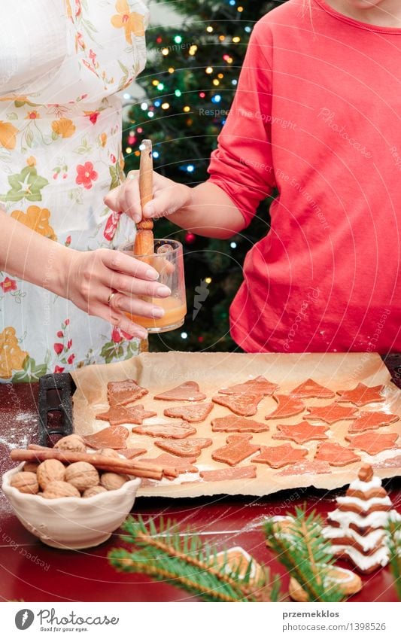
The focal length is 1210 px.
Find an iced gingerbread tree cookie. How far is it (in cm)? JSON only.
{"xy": [361, 522], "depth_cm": 120.0}
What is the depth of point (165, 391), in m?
1.680
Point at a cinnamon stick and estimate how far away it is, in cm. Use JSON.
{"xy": [89, 459], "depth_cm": 123.3}
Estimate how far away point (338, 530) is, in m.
1.215
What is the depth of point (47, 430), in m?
1.493
